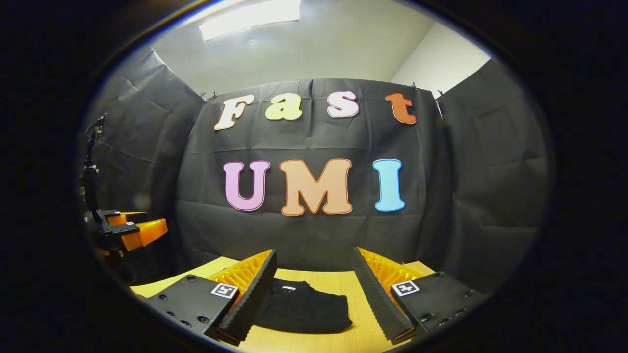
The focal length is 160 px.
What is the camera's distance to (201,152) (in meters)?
0.86

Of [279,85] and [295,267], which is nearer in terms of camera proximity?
[295,267]

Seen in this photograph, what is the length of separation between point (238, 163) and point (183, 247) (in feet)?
2.62

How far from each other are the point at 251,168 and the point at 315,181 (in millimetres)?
350

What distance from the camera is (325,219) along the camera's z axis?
0.75m

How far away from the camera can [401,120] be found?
2.581 ft

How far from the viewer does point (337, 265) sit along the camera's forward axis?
2.359ft

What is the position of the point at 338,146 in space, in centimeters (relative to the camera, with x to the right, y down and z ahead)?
(14.3, -26.6, 79.1)

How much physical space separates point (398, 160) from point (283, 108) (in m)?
0.76

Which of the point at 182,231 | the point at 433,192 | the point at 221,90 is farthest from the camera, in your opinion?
the point at 221,90

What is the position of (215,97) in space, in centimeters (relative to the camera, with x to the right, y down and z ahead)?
(-77.0, -86.8, 91.7)

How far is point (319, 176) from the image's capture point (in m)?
0.78

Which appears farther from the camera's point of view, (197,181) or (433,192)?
(197,181)

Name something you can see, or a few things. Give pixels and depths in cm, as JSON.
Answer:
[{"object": "garment", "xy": [304, 309], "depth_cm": 39.6}]

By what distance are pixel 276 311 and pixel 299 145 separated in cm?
84.3

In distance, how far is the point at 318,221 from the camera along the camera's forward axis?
2.473 feet

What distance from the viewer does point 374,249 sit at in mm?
704

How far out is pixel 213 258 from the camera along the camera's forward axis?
78.0cm
